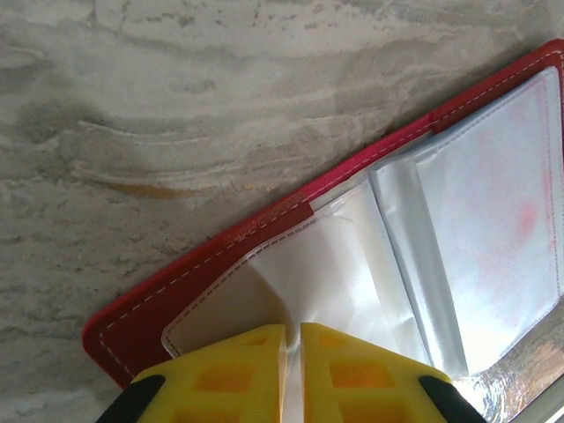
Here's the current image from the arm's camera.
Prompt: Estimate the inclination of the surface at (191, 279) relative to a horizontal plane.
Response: 5 degrees.

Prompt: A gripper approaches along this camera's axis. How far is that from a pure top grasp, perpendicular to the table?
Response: 29 degrees.

